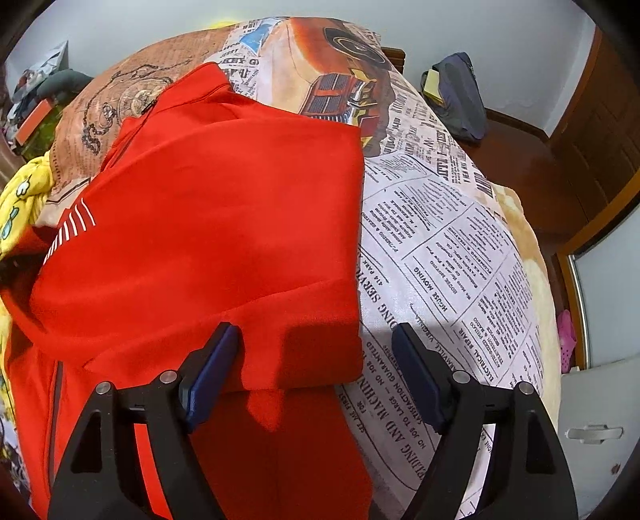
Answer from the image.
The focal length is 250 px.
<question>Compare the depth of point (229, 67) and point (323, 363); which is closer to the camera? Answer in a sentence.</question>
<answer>I'd say point (323, 363).</answer>
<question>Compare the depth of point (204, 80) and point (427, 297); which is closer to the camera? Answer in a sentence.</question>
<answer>I'd say point (427, 297).</answer>
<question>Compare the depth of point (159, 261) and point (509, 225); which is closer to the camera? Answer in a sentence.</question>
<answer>I'd say point (159, 261).</answer>
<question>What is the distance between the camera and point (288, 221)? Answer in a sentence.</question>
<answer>Its depth is about 14.0 cm.</answer>
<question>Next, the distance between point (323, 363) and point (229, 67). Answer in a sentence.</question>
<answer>The distance is about 37.2 cm.</answer>
